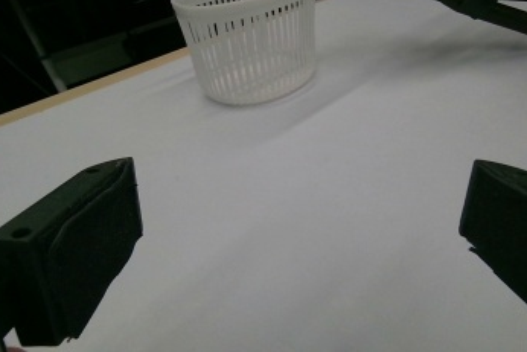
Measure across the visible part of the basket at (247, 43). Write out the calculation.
Actual size ≈ 12.4 cm
Opposite edges: (186, 45), (314, 45)
Size in pixels = 314 - 186 = 128 px
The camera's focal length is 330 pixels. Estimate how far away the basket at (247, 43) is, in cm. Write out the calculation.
Depth = focal length × actual size / size in pixels = 330 × 12.4 / 128 = 32.0 cm
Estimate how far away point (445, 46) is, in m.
0.394
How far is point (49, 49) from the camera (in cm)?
135.3
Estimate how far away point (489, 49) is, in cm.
37.6
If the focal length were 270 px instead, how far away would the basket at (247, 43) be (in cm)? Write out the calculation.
Depth = focal length × actual size / size in pixels = 270 × 12.4 / 128 = 26.2 cm
